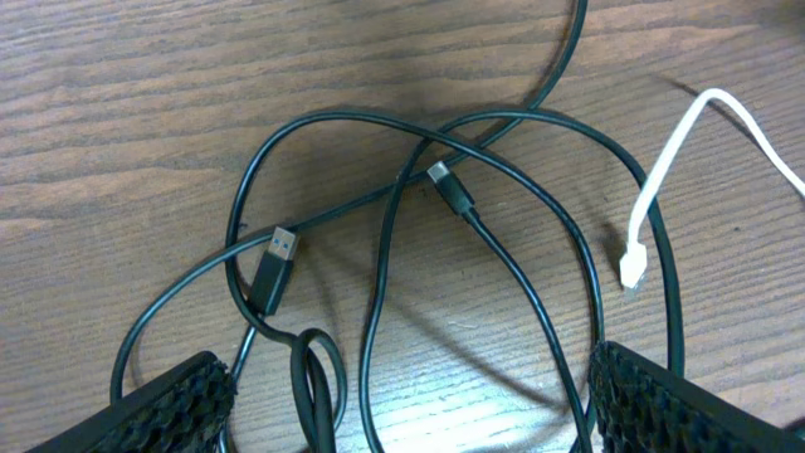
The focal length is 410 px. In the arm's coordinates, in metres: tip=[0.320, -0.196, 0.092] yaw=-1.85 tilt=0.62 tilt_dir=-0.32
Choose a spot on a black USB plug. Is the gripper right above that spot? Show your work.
Black USB plug: pixel (274, 268)
Spot straight below the gripper: (398, 333)
Gap right in the picture: about -0.055 m
Gap up in the picture: about 0.029 m
Picture right, in the arm's axes = (cos(yaw), sin(yaw)) = (cos(-1.85), sin(-1.85)) = (-0.276, -0.961)
Picture up, in the arm's axes = (-sin(yaw), cos(yaw)) = (0.961, -0.276)
Move = gap right * picture right + gap up * picture up = -0.055 * (-0.276, -0.961) + 0.029 * (0.961, -0.276) = (0.043, 0.045) m
Target = tip + move = (0.320, -0.196) + (0.043, 0.045) = (0.363, -0.151) m
Distance to move = sqrt(0.043^2 + 0.045^2) = 0.062 m
Lined up (within 0.02 m)? 0.062 >= 0.02, so no
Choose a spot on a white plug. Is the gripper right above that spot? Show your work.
White plug: pixel (635, 257)
Spot straight below the gripper: (398, 333)
Gap right in the picture: about 0.114 m
Gap up in the picture: about 0.037 m
Picture right, in the arm's axes = (cos(yaw), sin(yaw)) = (cos(-1.85), sin(-1.85)) = (-0.276, -0.961)
Picture up, in the arm's axes = (-sin(yaw), cos(yaw)) = (0.961, -0.276)
Move = gap right * picture right + gap up * picture up = 0.114 * (-0.276, -0.961) + 0.037 * (0.961, -0.276) = (0.004, -0.120) m
Target = tip + move = (0.320, -0.196) + (0.004, -0.120) = (0.324, -0.316) m
Distance to move = sqrt(0.004^2 + (-0.120)^2) = 0.120 m
Lined up (within 0.02 m)? 0.120 >= 0.02, so no
